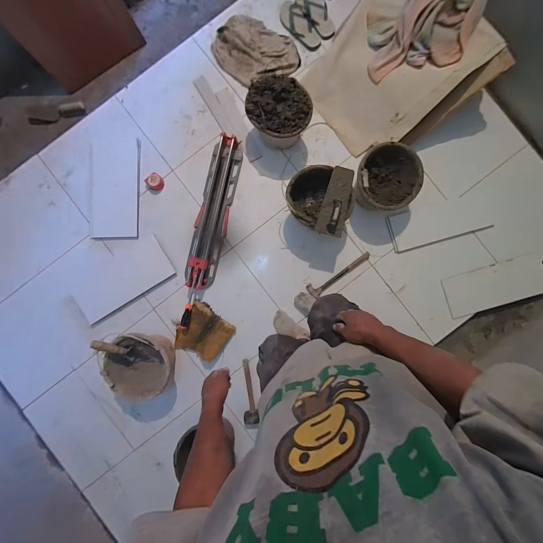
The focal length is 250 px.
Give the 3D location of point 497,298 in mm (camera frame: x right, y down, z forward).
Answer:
(1154, 137, 1281)

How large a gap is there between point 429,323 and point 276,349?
3.074 ft

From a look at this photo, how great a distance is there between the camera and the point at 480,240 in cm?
126.9

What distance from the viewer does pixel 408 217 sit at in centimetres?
124.8

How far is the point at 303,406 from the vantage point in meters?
0.341

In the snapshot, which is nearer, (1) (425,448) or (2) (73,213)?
(1) (425,448)

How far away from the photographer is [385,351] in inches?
18.29

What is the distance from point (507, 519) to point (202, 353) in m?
1.224

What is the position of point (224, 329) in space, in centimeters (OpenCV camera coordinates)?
(-23.2, 29.0, 124.8)

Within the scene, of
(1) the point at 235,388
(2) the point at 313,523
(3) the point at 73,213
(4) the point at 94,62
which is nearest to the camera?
(2) the point at 313,523

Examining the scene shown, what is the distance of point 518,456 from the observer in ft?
0.642

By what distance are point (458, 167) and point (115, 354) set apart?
1926 mm

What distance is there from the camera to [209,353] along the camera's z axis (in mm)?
1244

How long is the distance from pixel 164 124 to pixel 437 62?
1311 millimetres

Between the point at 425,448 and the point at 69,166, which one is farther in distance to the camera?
the point at 69,166

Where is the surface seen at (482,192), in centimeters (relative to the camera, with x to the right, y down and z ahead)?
(110.3, -41.2, 131.0)

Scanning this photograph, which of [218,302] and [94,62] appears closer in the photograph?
[218,302]

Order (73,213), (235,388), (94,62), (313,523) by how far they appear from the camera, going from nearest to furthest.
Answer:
1. (313,523)
2. (235,388)
3. (73,213)
4. (94,62)

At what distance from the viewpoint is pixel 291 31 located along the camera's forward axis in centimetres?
132.0

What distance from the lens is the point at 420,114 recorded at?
116.1 cm

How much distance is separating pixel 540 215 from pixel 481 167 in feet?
1.279

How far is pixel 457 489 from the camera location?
16.5 cm

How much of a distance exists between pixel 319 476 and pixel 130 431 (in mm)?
1494
